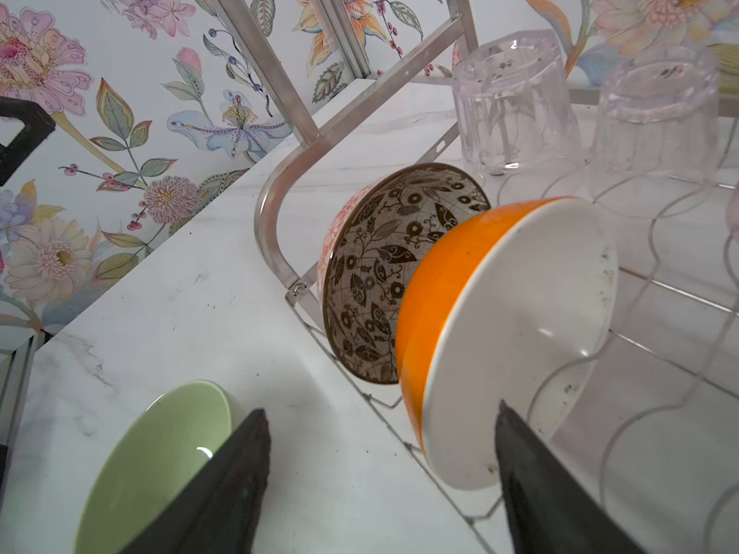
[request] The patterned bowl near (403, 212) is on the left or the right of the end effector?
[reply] right
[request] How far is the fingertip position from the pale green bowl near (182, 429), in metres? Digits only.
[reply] 0.240
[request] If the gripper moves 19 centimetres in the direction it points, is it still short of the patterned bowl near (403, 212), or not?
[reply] nope
